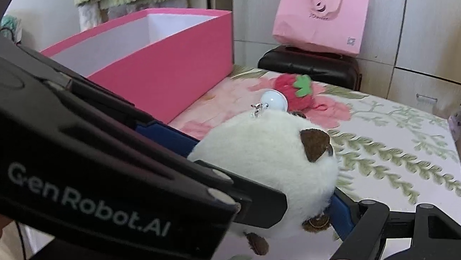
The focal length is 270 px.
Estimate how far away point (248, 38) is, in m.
1.091
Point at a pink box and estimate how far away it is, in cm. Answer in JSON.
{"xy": [161, 58], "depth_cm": 27.7}
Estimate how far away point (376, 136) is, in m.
0.316
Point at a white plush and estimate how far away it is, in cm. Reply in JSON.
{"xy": [264, 150], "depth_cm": 11.6}
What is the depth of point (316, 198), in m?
0.116
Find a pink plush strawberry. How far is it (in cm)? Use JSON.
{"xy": [295, 87], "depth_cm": 34.2}
